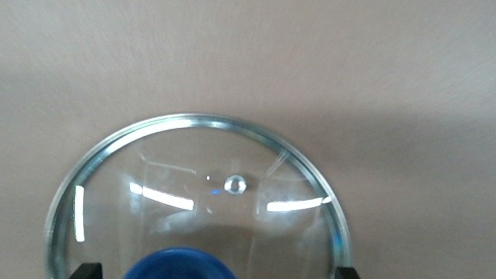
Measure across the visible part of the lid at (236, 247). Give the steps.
True span: about 17.6 cm
Edge pixels: (47, 247), (349, 247)
Span in pixels = 349 - 47 = 302 px
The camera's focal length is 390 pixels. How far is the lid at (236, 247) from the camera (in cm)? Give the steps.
Distance = focal length * true span / span in pixels = 390 * 17.6 / 302 = 22.7 cm
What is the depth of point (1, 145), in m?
0.223
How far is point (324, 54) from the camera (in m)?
0.214
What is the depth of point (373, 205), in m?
0.225
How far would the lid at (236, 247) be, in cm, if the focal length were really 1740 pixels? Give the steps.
Distance = focal length * true span / span in pixels = 1740 * 17.6 / 302 = 101.4 cm
